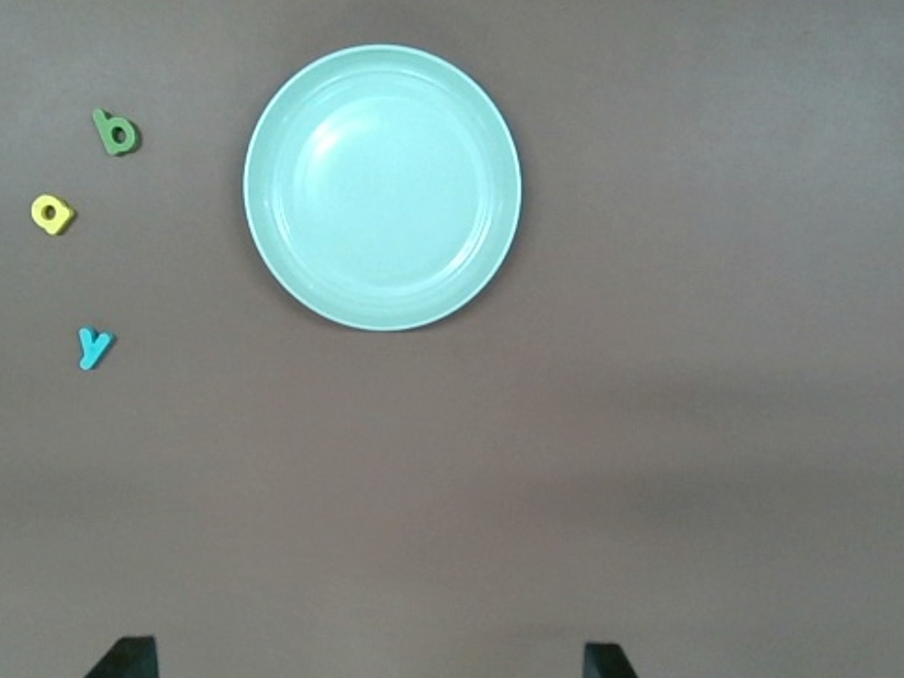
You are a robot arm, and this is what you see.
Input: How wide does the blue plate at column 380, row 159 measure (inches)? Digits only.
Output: 7.8
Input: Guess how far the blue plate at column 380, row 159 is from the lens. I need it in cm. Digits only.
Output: 52.9
